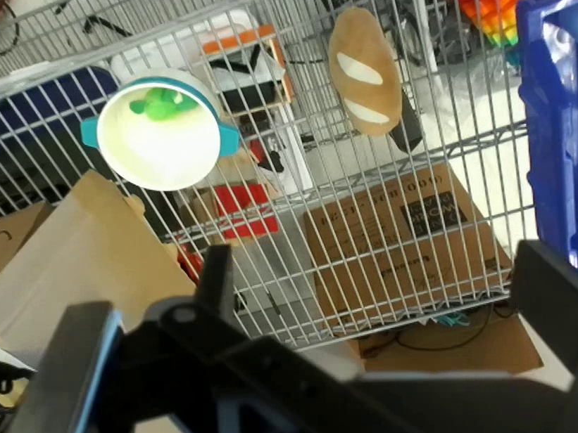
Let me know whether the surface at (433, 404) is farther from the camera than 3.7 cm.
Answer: Yep
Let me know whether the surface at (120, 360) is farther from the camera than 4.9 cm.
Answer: Yep
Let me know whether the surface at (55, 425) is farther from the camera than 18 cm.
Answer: Nope
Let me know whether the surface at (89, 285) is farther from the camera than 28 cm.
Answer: Yep
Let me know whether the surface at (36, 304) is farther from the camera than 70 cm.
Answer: Nope
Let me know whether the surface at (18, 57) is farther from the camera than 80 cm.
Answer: Yep
